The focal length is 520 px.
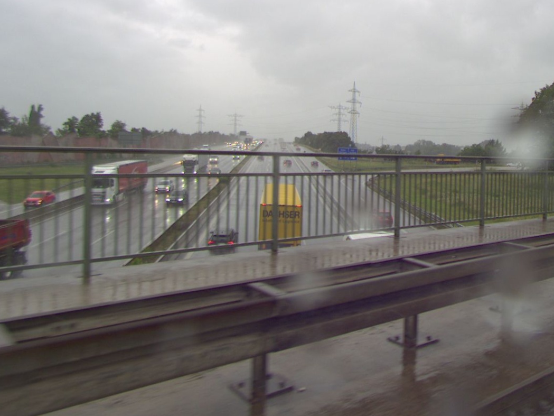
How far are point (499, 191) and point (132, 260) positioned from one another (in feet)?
72.6

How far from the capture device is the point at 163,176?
641cm

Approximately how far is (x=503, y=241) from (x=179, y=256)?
29.2 metres

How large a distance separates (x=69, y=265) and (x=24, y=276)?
292 centimetres

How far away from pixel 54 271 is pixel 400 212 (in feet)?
90.8

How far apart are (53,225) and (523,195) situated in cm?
857

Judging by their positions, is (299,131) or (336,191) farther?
(299,131)

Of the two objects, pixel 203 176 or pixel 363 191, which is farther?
pixel 363 191

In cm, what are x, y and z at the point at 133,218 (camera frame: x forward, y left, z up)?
(624, 158, -9)

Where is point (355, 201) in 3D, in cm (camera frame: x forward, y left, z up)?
(790, -120, 10)

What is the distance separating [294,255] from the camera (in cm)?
3155

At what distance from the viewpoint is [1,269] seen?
98.4 feet

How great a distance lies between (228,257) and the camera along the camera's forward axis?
3384 cm

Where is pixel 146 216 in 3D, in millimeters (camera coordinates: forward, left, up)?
(6179, 1430, -78)

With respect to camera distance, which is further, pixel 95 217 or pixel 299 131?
pixel 299 131

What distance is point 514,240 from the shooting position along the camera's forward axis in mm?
8091

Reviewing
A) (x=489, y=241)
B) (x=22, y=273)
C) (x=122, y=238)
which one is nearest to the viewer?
(x=122, y=238)

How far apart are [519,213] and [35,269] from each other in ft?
94.9

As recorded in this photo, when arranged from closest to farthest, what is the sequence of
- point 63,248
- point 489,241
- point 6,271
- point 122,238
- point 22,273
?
point 63,248, point 122,238, point 489,241, point 6,271, point 22,273

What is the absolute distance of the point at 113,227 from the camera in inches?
240

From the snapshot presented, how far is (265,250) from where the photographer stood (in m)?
31.5

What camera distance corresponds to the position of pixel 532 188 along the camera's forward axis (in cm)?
1063

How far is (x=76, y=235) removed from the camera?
5.88 m
